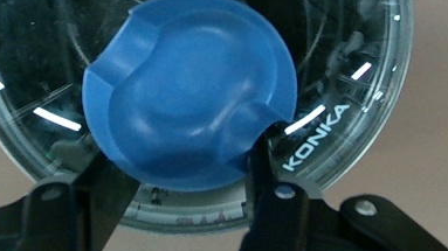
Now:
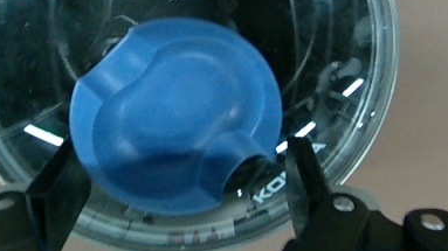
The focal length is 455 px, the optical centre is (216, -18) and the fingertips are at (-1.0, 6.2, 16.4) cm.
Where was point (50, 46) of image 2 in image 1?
[60, 29]
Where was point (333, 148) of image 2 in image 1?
[343, 131]
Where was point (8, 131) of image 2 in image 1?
[19, 114]
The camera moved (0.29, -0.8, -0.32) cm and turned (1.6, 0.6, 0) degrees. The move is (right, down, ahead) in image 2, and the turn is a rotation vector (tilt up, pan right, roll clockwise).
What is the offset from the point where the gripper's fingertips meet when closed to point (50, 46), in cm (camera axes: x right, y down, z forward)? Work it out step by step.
Match in image 1: (60, 29)
Lens distortion: small
Without the rotation = (60, 29) rotated by (-1.6, -0.6, 0) degrees = (54, 42)
Shift in x = 54 − 50 = 4 px, too small to triangulate
Estimated depth ≈ 18.1 cm
Right of the camera = (x − centre x) × depth / focal length = (50 − 216) × 18.1 / 455 = -6.6 cm
Down from the camera = (y − centre y) × depth / focal length = (46 − (-18)) × 18.1 / 455 = 2.5 cm
Offset = (right, down, depth) − fingertips = (-6.6, 2.5, 18.1) − (-1.0, 6.2, 16.4) = (-5.6, -3.7, 1.7) cm
Between the fingers? no
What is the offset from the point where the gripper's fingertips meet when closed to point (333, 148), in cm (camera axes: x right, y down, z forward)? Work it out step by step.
Match in image 1: (343, 131)
Lens distortion: small
Without the rotation = (343, 131) rotated by (-1.6, -0.6, 0) degrees = (339, 145)
Shift in x = 339 − 333 = 6 px, too small to triangulate
Estimated depth ≈ 17.5 cm
Right of the camera = (x − centre x) × depth / focal length = (333 − 216) × 17.5 / 455 = 4.5 cm
Down from the camera = (y − centre y) × depth / focal length = (148 − (-18)) × 17.5 / 455 = 6.4 cm
Offset = (right, down, depth) − fingertips = (4.5, 6.4, 17.5) − (-1.0, 6.2, 16.4) = (5.5, 0.2, 1.1) cm
Between the fingers? no
